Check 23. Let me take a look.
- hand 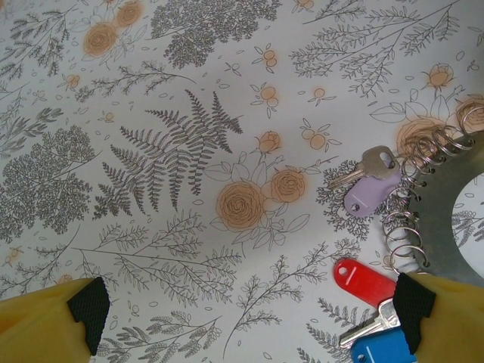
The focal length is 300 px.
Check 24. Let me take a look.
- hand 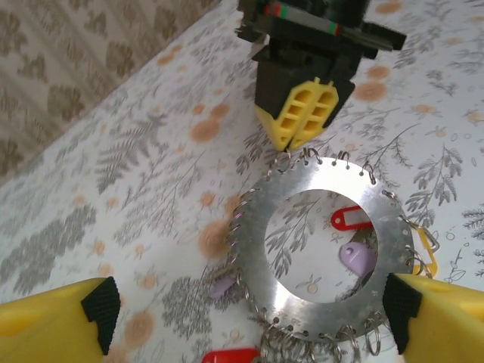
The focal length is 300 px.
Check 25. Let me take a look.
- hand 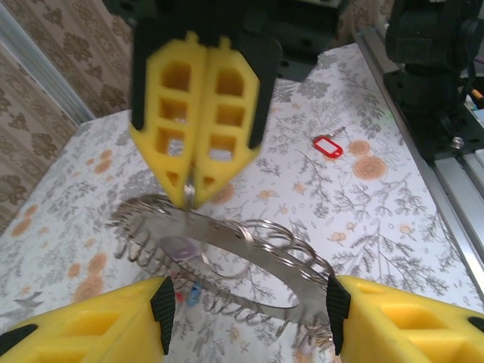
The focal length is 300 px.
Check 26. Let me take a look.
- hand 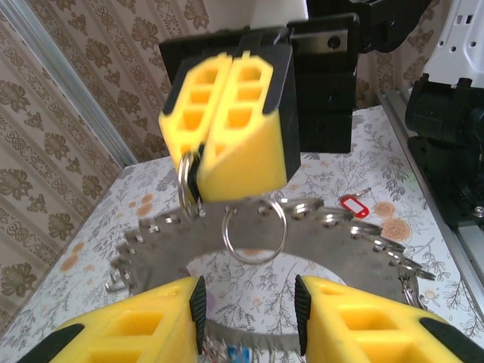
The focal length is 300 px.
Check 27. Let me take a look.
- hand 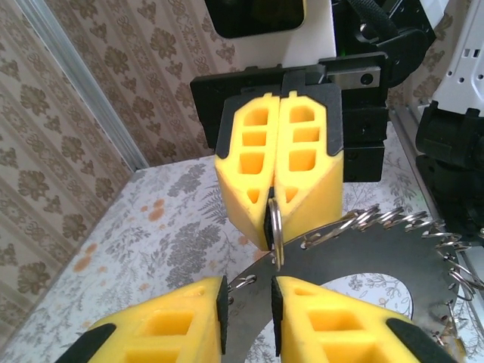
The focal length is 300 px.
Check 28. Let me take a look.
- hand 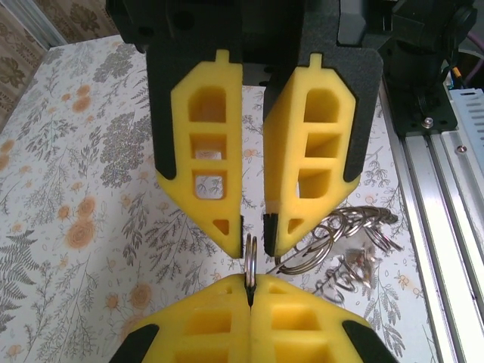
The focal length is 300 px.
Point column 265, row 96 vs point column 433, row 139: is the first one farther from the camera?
No
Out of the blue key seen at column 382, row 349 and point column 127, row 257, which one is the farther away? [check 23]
Point column 127, row 257
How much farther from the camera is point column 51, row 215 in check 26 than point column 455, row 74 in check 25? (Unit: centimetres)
32.6 cm
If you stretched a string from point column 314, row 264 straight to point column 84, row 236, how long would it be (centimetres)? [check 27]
74.9 cm
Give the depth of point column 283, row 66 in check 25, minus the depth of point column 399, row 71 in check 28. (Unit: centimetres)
-24.0 cm
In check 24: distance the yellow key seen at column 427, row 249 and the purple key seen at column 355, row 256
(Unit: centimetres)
5.6 cm
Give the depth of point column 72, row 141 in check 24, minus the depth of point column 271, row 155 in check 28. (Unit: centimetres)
37.8 cm
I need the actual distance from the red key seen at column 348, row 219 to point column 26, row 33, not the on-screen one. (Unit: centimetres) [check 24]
55.6 cm
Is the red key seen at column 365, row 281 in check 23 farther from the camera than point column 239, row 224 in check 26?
Yes
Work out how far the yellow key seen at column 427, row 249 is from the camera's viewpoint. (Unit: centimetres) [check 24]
23.5 cm
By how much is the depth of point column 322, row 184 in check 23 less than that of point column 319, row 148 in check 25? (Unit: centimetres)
19.2 cm
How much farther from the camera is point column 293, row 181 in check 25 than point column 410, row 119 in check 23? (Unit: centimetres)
17.6 cm
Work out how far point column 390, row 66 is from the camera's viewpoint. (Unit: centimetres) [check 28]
40.4 cm
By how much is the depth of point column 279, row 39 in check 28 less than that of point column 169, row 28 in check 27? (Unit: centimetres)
56.7 cm
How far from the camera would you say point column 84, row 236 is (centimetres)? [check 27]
72.2 cm
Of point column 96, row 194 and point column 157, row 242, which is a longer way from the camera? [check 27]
Point column 96, row 194
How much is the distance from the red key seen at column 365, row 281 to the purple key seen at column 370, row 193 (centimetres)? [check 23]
6.3 cm
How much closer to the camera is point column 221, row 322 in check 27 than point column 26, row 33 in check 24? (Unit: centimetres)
38.5 cm
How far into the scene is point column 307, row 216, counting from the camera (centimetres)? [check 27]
10.5 cm
